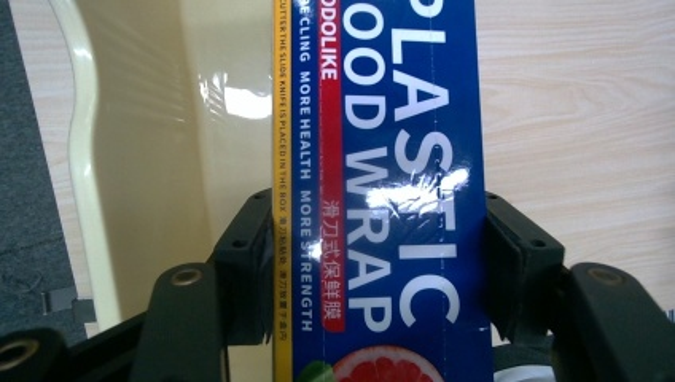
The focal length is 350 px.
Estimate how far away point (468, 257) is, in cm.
8.6
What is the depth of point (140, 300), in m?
0.170
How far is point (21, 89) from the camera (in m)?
0.884
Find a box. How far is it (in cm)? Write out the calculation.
Pixel: (381, 319)
Edges: (275, 190), (483, 189)
Size in pixels = √((483 - 275)² + (190 - 189)²) = 208 px
True size ≈ 5.3 cm
Depth = focal length · true size / size in pixels = 350 · 5.3 / 208 = 8.9 cm
